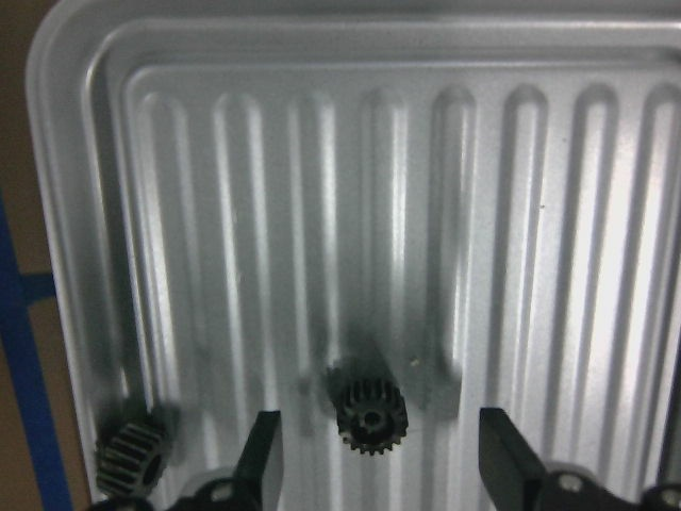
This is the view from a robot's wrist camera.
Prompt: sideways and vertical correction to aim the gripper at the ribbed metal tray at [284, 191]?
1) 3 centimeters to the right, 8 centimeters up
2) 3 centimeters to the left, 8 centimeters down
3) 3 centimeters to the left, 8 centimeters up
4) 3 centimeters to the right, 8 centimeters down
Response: 3)

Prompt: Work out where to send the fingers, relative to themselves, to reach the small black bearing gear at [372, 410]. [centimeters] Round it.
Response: 0 centimeters to the left, 1 centimeter up, 1 centimeter back.

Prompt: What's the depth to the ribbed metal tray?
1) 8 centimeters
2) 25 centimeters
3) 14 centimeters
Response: 3)

